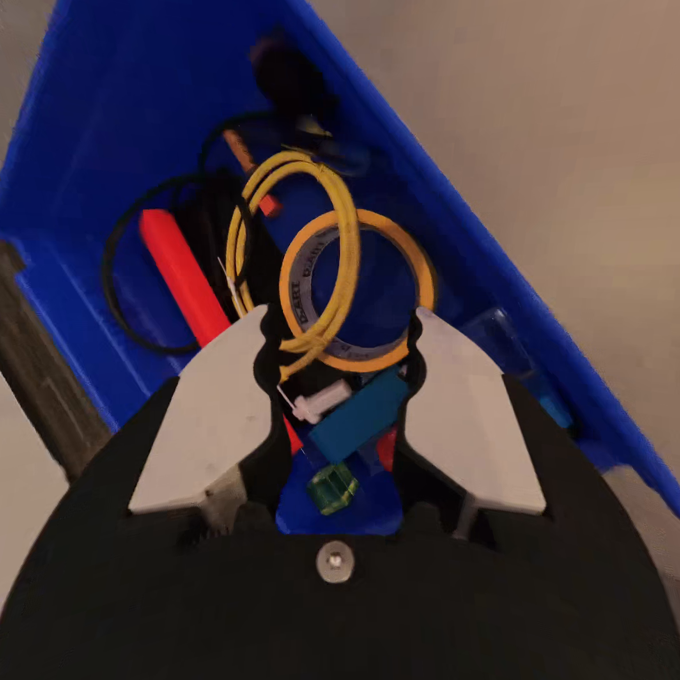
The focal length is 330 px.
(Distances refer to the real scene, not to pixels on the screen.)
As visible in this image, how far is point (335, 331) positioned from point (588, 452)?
0.128 meters

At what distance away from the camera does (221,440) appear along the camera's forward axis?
73 millimetres

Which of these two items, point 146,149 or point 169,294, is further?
point 169,294

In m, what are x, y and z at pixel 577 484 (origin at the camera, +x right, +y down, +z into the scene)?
(0.047, 0.028, 0.065)

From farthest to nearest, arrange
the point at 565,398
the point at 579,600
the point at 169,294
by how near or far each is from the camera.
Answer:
1. the point at 169,294
2. the point at 565,398
3. the point at 579,600

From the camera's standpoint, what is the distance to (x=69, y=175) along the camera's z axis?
19.6 centimetres

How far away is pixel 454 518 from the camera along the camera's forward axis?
6.6 centimetres

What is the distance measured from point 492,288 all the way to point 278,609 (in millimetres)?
132

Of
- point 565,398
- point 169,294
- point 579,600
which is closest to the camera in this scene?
point 579,600

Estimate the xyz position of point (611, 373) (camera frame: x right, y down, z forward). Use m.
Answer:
(0.142, 0.017, 0.172)

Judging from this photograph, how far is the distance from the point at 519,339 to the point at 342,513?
16.6cm

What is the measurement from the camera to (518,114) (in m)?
0.163

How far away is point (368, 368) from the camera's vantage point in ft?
0.648

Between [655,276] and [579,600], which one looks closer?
[579,600]

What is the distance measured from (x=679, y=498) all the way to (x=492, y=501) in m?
0.067

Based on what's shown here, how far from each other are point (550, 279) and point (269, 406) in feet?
0.545

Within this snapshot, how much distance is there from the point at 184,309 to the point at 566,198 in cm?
24.2

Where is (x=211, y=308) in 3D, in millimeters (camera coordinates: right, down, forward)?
(-91, -23, 235)

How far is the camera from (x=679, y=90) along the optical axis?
138 millimetres

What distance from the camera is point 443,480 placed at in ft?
0.215

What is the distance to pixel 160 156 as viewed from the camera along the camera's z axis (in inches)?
8.60

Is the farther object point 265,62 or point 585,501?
point 265,62

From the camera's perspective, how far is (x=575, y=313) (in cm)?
17.3
